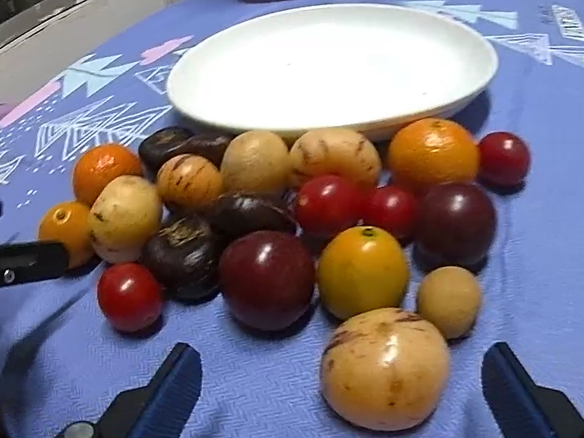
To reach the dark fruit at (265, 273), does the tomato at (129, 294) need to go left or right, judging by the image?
right
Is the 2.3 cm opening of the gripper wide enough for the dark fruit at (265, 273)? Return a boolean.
False
